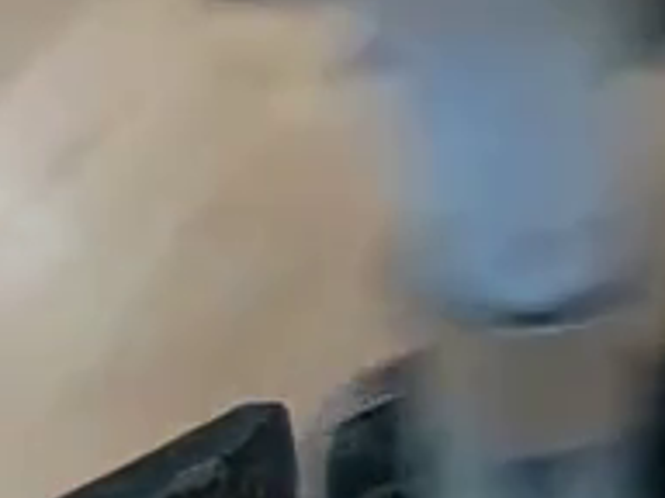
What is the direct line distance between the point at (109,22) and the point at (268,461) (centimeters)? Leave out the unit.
33.6
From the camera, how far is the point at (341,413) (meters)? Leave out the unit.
0.257
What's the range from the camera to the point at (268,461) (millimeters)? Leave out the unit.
100
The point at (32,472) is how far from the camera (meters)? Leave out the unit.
0.263
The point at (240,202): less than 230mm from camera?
no
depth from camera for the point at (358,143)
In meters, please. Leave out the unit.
0.343
